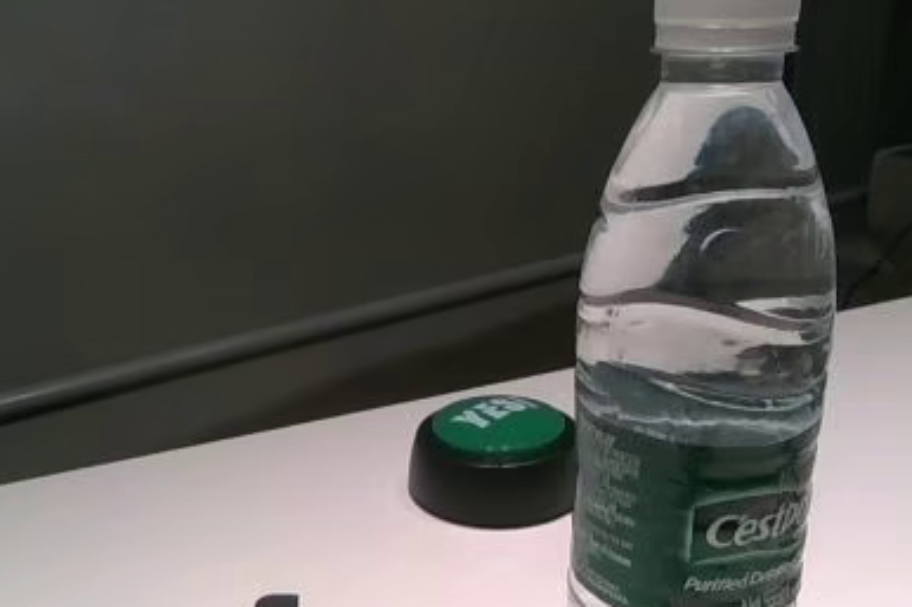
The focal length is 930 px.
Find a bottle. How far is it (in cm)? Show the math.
Position in the image: (702, 376)
Endpoints: (574, 383), (824, 393)
Size in the image = √((824 − 574)² + (393 − 383)²) = 250 px
Actual size ≈ 6.1 cm
Depth = focal length × actual size ÷ size in the image = 930 × 6.1 ÷ 250 = 22.7 cm
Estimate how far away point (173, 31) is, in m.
0.867
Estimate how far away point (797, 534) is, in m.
0.242
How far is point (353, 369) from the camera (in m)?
1.098
